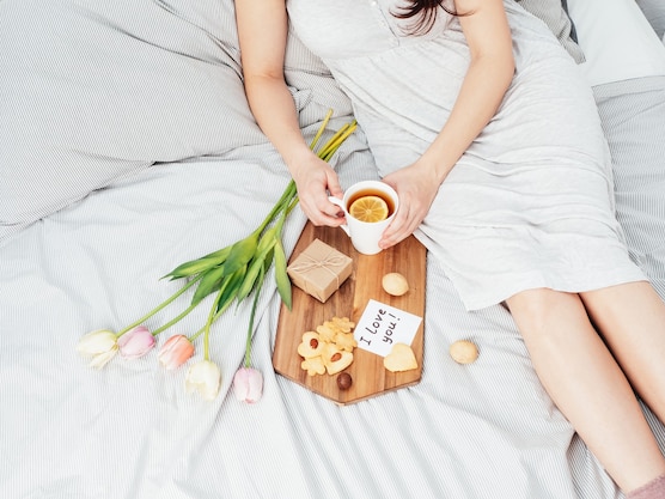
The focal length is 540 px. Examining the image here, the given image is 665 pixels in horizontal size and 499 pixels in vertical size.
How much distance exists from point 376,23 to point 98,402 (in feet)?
2.93

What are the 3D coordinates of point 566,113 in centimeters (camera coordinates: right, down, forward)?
(46, -27, 106)

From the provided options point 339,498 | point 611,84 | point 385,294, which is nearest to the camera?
point 339,498

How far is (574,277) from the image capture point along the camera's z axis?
89 cm

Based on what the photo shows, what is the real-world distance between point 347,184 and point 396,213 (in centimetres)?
24

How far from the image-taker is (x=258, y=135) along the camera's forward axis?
1207 mm

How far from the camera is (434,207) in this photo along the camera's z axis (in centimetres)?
105

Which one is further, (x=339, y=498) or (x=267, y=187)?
(x=267, y=187)

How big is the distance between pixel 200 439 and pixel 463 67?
92 centimetres

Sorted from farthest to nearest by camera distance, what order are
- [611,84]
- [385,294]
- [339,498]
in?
[611,84]
[385,294]
[339,498]

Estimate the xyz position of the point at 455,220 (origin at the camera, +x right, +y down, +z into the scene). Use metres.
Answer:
(0.23, -0.05, 1.01)

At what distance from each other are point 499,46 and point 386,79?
0.24 meters

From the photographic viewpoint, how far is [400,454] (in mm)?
842

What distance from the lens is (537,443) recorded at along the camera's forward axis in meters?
0.83

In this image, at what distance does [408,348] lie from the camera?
0.92 meters

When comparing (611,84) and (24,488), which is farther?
(611,84)

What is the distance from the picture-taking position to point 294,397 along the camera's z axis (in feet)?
3.00

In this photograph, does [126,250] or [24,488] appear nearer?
[24,488]

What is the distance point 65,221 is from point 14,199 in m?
0.10

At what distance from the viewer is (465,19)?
1.11 meters

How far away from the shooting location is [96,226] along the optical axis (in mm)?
1068

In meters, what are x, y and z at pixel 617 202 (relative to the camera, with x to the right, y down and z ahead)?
(0.60, -0.10, 1.13)

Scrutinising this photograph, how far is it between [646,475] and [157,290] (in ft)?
2.76
